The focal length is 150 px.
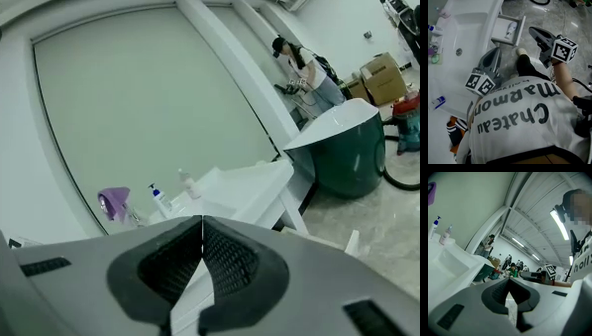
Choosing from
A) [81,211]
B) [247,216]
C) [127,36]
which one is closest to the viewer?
[247,216]

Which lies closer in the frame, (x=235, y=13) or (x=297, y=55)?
(x=297, y=55)

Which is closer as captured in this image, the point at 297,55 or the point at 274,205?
the point at 274,205

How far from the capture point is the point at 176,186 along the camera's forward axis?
994mm

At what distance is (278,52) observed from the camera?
1308 mm

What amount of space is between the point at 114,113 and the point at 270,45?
214.5 centimetres

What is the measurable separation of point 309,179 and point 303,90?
1025 mm

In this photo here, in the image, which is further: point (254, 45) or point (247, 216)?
point (254, 45)

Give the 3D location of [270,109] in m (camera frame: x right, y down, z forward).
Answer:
(0.556, -0.514, 1.228)

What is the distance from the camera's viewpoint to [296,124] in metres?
1.751

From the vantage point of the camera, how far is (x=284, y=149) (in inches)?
37.61

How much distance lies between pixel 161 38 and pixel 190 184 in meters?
1.335

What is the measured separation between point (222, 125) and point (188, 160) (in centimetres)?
41.3

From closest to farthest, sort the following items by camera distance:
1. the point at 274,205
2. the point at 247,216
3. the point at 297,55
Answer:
the point at 247,216 < the point at 274,205 < the point at 297,55

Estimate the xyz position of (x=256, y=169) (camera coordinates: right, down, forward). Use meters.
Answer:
(0.181, 0.010, 0.567)

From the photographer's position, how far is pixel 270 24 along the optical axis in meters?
1.848

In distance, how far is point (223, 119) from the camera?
119.8 cm

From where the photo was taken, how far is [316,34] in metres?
2.011

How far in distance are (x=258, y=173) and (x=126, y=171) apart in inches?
30.33

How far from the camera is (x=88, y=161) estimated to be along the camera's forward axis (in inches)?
30.04

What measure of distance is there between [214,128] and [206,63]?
65.7 centimetres

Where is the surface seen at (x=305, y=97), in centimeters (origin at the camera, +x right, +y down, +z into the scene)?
(115.7, -80.2, 148.7)

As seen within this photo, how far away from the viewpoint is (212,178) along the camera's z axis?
85.3 cm
